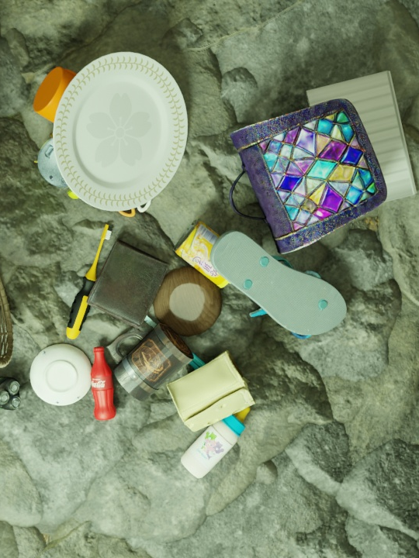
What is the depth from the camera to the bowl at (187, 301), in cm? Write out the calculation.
Edge pixels: (161, 284), (215, 321)
Real size parallel to the image plane ~ 10.9 cm
Apparent size = sqrt((215 - 161)**2 + (321 - 284)**2) = 65 px
Focal length ~ 710 px
Depth = focal length * real size / apparent size = 710 * 10.9 / 65 = 119.1 cm
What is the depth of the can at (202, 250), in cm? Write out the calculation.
Edge pixels: (179, 246), (228, 284)
Real size parallel to the image plane ~ 10.1 cm
Apparent size = sqrt((228 - 179)**2 + (284 - 246)**2) = 62 px
Depth = focal length * real size / apparent size = 710 * 10.1 / 62 = 115.7 cm
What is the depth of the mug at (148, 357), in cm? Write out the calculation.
Edge pixels: (180, 337), (127, 392)
Real size parallel to the image plane ~ 12.4 cm
Apparent size = sqrt((180 - 127)**2 + (392 - 337)**2) = 76 px
Depth = focal length * real size / apparent size = 710 * 12.4 / 76 = 115.8 cm
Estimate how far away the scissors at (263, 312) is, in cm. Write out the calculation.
Edge pixels: (308, 270), (297, 338)
Real size parallel to the image plane ~ 11.6 cm
Apparent size = sqrt((308 - 297)**2 + (338 - 270)**2) = 69 px
Depth = focal length * real size / apparent size = 710 * 11.6 / 69 = 119.4 cm
